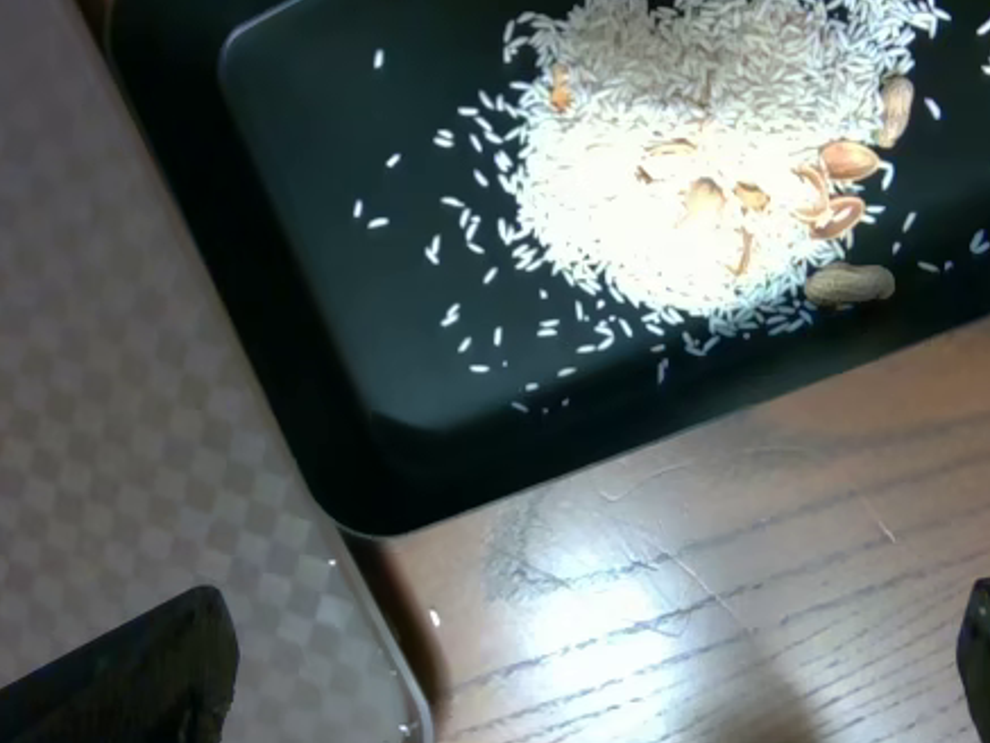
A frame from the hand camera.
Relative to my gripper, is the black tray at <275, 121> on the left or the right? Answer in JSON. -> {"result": "left"}
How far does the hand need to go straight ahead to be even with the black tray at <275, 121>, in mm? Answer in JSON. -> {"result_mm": 194}
